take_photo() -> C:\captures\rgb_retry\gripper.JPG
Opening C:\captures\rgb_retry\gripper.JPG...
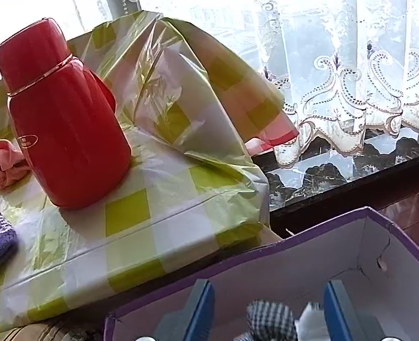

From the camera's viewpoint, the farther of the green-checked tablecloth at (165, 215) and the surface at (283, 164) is the surface at (283, 164).
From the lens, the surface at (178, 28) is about 42 cm away.
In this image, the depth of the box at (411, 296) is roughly 25 cm.
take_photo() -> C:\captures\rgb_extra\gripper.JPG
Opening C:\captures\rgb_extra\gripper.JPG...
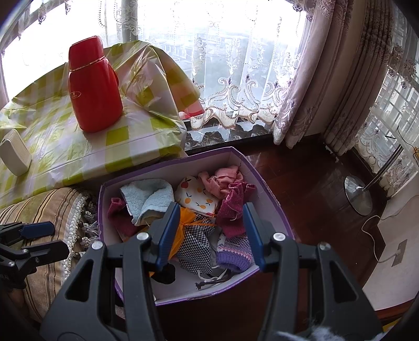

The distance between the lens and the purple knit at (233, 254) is 26 cm.
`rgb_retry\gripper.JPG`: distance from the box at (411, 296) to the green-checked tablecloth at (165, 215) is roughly 27 cm
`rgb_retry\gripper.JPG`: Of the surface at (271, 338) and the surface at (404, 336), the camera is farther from the surface at (404, 336).
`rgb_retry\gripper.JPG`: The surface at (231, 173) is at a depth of 33 cm.
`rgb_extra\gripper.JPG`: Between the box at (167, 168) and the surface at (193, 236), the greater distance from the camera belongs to the box at (167, 168).
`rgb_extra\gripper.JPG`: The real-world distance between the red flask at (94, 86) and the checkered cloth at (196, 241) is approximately 37 cm.
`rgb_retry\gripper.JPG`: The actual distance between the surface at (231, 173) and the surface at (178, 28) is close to 24 cm.
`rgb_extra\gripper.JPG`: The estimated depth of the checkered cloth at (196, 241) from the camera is 25 cm.
